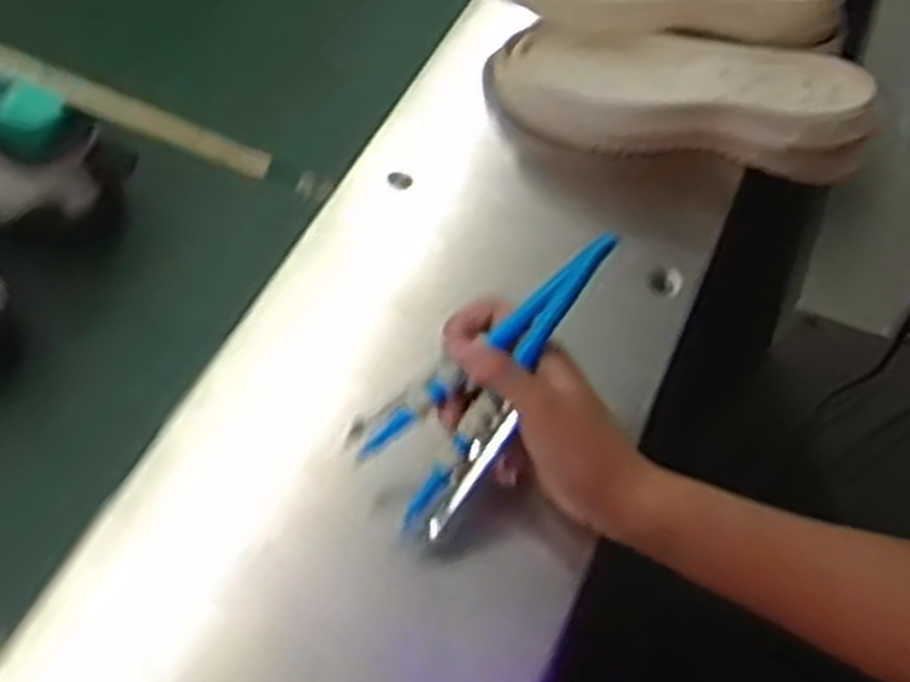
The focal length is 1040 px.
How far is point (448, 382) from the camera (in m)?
0.51
